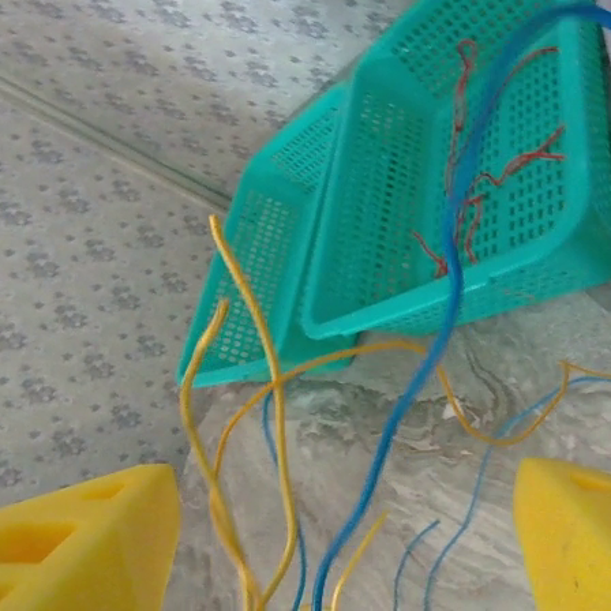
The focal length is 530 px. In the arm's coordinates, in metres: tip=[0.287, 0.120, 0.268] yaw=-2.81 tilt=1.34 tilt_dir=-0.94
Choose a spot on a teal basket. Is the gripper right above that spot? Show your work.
Teal basket: pixel (546, 242)
Where the gripper would land: right of the image
Offset right in the image ≈ -0.005 m
Offset up in the image ≈ 0.166 m
Image right, in the arm's axes = (cos(yaw), sin(yaw)) = (cos(-2.81), sin(-2.81)) = (-0.946, -0.326)
Image up, in the arm's axes = (-sin(yaw), cos(yaw)) = (0.326, -0.946)
Move = offset right * image right + offset up * image up = -0.005 * (-0.946, -0.326) + 0.166 * (0.326, -0.946) = (0.059, -0.155) m
Goal = tip + move = (0.287, 0.120) + (0.059, -0.155) = (0.346, -0.035) m
Length of the move = sqrt(0.059^2 + (-0.155)^2) = 0.166 m
Lined up (within 0.02 m)? 0.166 >= 0.02, so no
